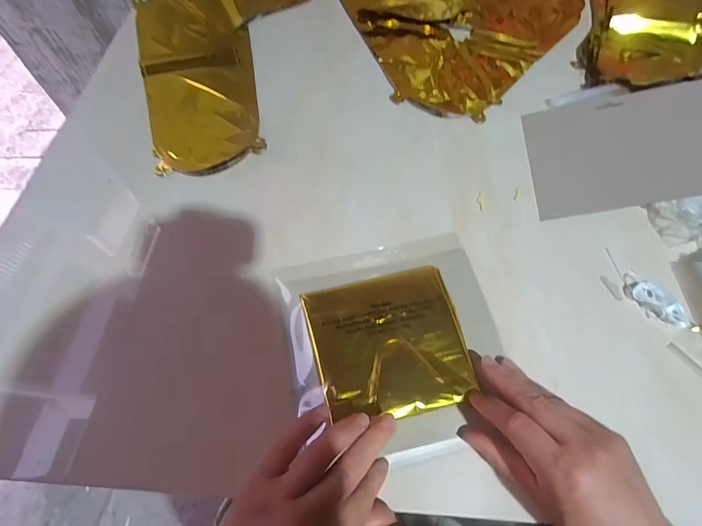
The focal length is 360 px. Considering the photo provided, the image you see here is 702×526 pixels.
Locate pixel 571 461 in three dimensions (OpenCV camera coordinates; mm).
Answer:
(141, 126, 227)

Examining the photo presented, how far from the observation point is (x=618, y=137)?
16.71 inches

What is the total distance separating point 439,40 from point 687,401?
52.3 centimetres

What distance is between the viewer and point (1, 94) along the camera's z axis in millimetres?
1732

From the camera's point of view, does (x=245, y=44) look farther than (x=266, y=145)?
Yes

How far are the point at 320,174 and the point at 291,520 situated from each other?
325 mm

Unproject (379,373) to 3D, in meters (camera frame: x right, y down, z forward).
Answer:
(0.024, 0.094, 0.303)

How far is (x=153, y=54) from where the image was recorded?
18.45 inches

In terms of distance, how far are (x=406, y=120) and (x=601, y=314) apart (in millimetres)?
310

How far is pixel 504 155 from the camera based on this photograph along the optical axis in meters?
0.436

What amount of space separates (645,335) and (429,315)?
0.214 meters

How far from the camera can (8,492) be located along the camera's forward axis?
95.7 cm

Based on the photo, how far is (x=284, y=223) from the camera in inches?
14.79

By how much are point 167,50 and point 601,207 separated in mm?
577

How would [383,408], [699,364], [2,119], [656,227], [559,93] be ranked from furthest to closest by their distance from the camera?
1. [2,119]
2. [559,93]
3. [656,227]
4. [699,364]
5. [383,408]

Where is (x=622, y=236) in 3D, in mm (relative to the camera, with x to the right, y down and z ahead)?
(298, -29, 392)

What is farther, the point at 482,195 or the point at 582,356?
the point at 482,195

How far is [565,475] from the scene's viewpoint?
222mm

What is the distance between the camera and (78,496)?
950mm

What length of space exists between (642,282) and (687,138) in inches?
7.28

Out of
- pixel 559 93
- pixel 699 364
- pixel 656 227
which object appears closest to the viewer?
pixel 699 364

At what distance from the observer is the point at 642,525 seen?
0.715 feet

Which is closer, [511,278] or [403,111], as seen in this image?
[511,278]
